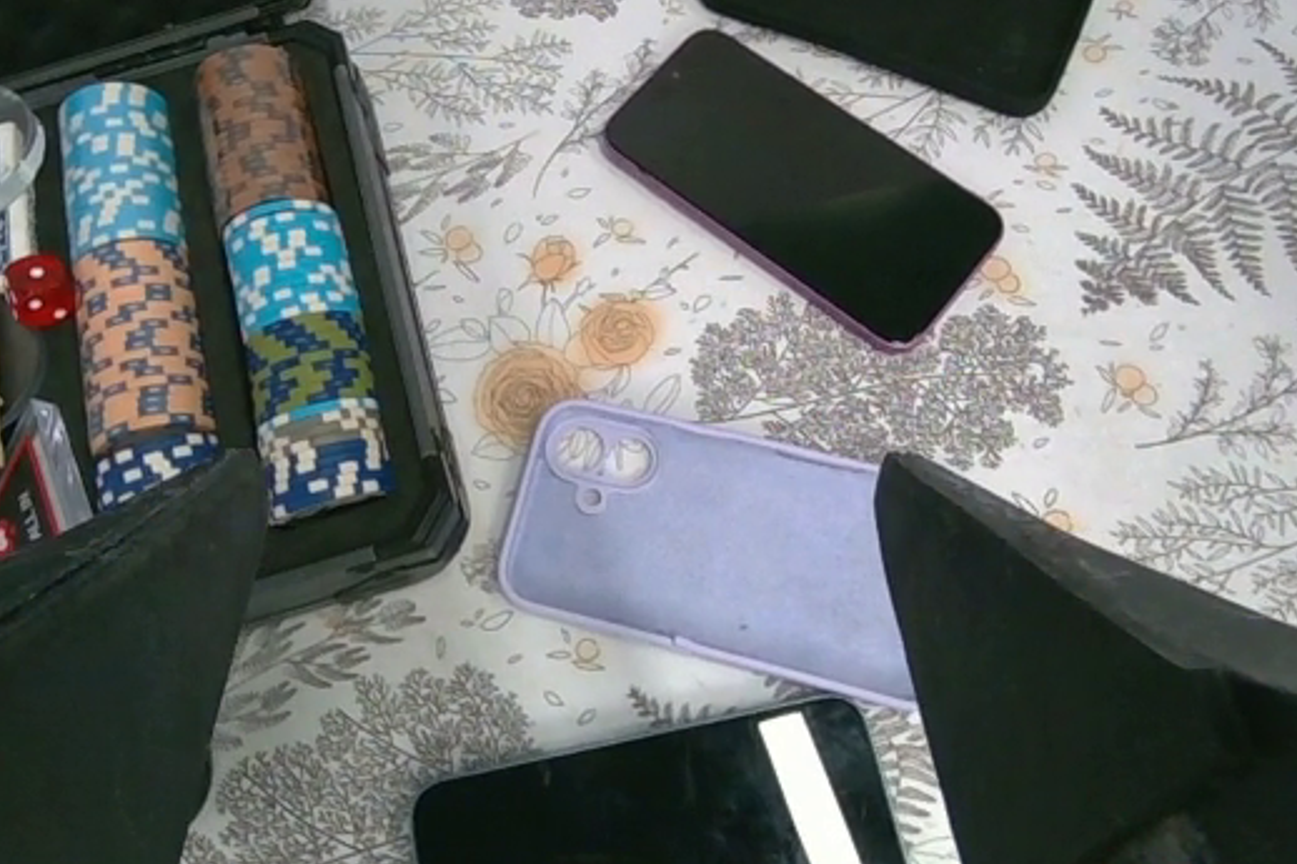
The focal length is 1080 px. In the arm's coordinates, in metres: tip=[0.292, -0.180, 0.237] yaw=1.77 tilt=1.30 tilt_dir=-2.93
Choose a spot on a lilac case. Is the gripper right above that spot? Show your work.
Lilac case: at (709, 557)
Where the gripper would land: (616, 682)
Offset right in the image ≈ 0.032 m
Offset up in the image ≈ 0.039 m
Image right, in the arm's axes = (cos(yaw), sin(yaw)) = (cos(1.77), sin(1.77)) = (-0.198, 0.980)
Image up, in the arm's axes = (-sin(yaw), cos(yaw)) = (-0.980, -0.198)
Move = offset right × image right + offset up × image up = 0.032 × (-0.198, 0.980) + 0.039 × (-0.980, -0.198) = (-0.045, 0.024) m
Goal = tip + move = (0.292, -0.180) + (-0.045, 0.024) = (0.247, -0.156) m
Distance to move = √((-0.045)² + 0.024²) = 0.051 m
Lined up (within 0.02 m)? 0.051 ≥ 0.02, so no
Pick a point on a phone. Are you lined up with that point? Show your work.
Phone: at (702, 830)
Where the gripper would land: (616, 682)
Offset right in the image ≈ 0.026 m
Offset up in the image ≈ -0.045 m
Image right, in the arm's axes = (cos(yaw), sin(yaw)) = (cos(1.77), sin(1.77)) = (-0.198, 0.980)
Image up, in the arm's axes = (-sin(yaw), cos(yaw)) = (-0.980, -0.198)
Move = offset right × image right + offset up × image up = 0.026 × (-0.198, 0.980) + (-0.045) × (-0.980, -0.198) = (0.039, 0.034) m
Goal = tip + move = (0.292, -0.180) + (0.039, 0.034) = (0.331, -0.146) m
Distance to move = √(0.039² + 0.034²) = 0.052 m
Lined up (within 0.02 m)? 0.052 ≥ 0.02, so no
